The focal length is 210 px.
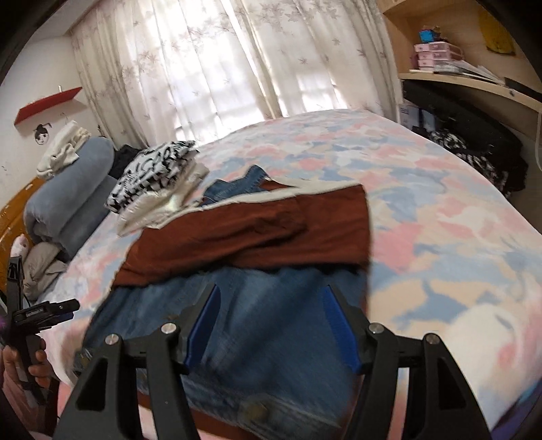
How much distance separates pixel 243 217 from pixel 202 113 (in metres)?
1.33

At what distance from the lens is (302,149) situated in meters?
0.67

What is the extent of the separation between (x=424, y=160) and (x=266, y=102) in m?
1.17

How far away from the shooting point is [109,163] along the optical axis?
0.88 metres

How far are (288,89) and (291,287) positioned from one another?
1.39 meters

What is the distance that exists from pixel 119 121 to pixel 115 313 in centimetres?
172.3

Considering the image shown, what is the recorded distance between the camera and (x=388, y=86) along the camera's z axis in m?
0.91

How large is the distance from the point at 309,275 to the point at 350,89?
4.355ft

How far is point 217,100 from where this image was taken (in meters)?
1.23

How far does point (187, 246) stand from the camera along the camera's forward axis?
35.0cm

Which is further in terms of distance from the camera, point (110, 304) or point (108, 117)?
point (108, 117)

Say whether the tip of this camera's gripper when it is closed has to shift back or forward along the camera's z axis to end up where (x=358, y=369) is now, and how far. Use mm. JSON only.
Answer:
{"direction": "back", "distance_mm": 72}

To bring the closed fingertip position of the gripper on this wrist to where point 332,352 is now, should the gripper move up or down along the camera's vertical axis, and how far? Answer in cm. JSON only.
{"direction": "down", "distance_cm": 7.8}

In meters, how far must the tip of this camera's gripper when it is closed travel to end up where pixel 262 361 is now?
0.10

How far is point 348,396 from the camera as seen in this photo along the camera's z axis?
0.12 metres

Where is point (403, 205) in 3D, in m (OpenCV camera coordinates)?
(0.243, -0.050, 0.326)

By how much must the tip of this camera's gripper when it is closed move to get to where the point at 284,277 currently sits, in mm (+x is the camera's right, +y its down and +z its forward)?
(16, 22, 141)

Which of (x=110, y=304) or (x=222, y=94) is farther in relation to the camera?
(x=222, y=94)

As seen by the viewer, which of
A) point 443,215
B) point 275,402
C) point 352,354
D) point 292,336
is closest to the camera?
point 352,354

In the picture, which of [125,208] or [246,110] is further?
[246,110]

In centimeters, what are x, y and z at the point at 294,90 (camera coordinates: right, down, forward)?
(15.7, -96.4, 117.3)

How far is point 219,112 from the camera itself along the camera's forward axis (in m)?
1.30

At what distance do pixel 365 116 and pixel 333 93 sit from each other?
0.49 m

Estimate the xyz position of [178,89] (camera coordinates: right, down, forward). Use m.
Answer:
(-0.678, -1.043, 1.150)

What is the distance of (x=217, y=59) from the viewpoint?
1.01 meters

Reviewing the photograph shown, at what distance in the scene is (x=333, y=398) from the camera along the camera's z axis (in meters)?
0.13

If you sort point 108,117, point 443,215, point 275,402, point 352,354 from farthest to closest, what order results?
point 108,117, point 443,215, point 275,402, point 352,354
